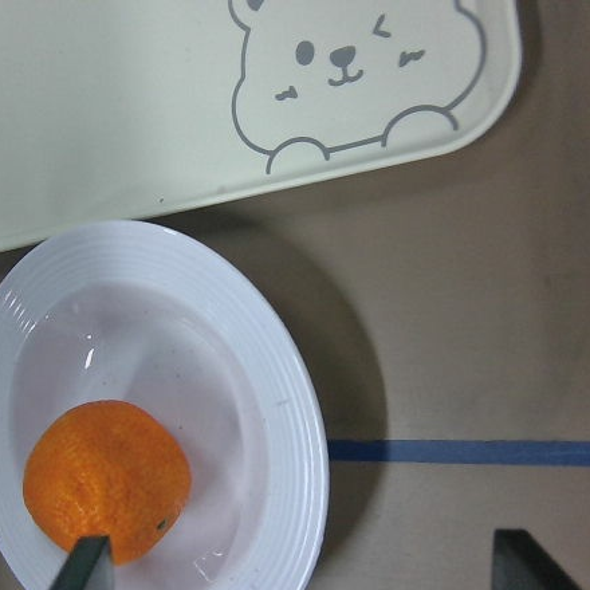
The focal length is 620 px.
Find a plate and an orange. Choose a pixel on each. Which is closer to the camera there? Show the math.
Plate: pixel (129, 311), depth: about 31.8 cm
Orange: pixel (107, 472), depth: about 27.3 cm
Depths: 27.3 < 31.8
Closer to the camera: orange
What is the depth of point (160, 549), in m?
0.330
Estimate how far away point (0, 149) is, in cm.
37.4
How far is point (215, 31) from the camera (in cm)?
30.0
